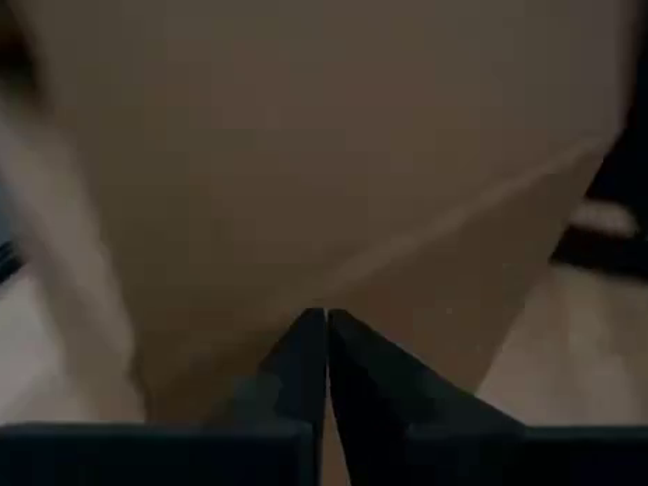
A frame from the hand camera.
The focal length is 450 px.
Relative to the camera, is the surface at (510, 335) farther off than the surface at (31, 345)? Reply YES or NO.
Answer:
YES
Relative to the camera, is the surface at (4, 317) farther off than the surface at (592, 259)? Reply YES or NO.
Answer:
NO
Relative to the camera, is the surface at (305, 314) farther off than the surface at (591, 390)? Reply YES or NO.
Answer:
NO
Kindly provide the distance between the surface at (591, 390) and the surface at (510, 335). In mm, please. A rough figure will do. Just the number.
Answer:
86
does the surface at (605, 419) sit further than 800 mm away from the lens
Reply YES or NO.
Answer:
NO
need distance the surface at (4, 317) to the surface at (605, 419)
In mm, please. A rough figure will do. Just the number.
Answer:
594
